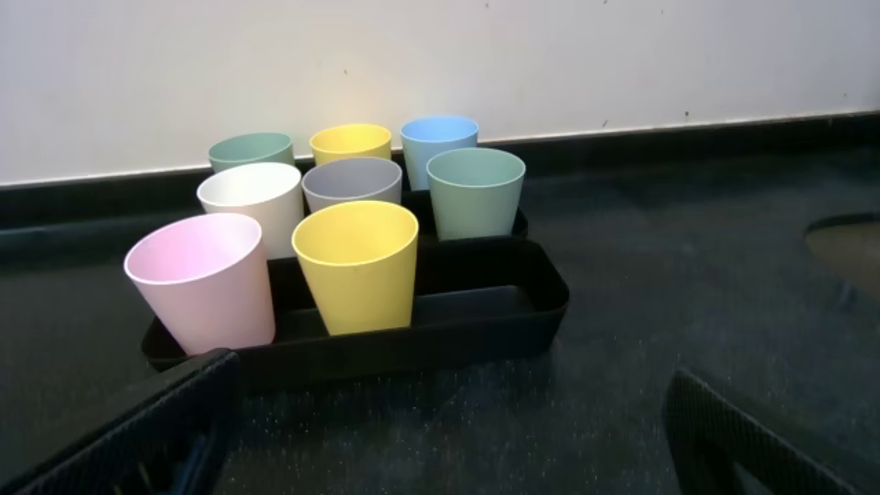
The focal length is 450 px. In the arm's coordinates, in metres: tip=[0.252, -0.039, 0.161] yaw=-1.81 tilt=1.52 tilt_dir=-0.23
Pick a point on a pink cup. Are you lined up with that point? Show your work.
Pink cup: at (200, 281)
Where the gripper would land, going straight down: below the image
Offset right in the image ≈ -0.131 m
Offset up in the image ≈ 0.118 m
Image right, in the arm's axes = (cos(yaw), sin(yaw)) = (cos(-1.81), sin(-1.81)) = (-0.237, -0.972)
Image up, in the arm's axes = (-sin(yaw), cos(yaw)) = (0.972, -0.237)
Move = offset right × image right + offset up × image up = -0.131 × (-0.237, -0.972) + 0.118 × (0.972, -0.237) = (0.146, 0.099) m
Target = tip + move = (0.252, -0.039) + (0.146, 0.099) = (0.398, 0.060) m
Length of the move = √(0.146² + 0.099²) = 0.176 m
Lined up (within 0.02 m)? 0.176 ≥ 0.02, so no
